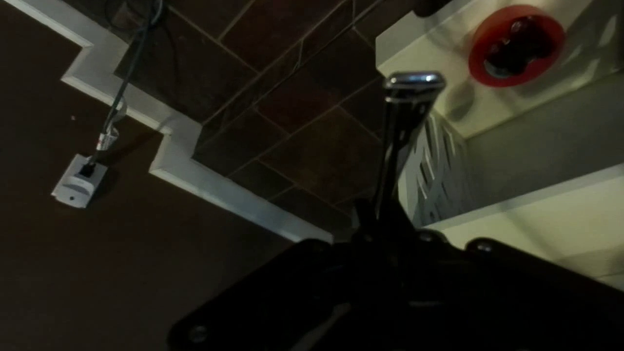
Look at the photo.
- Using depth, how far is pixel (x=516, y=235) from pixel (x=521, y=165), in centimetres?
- 27.9 centimetres.
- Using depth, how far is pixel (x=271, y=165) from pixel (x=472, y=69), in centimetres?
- 57.4 centimetres.
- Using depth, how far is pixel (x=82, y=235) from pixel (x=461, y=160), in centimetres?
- 81.4 centimetres.
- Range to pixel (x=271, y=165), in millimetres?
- 966 millimetres.
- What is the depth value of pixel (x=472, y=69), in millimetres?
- 526 millimetres.
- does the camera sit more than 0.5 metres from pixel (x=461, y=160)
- Yes.
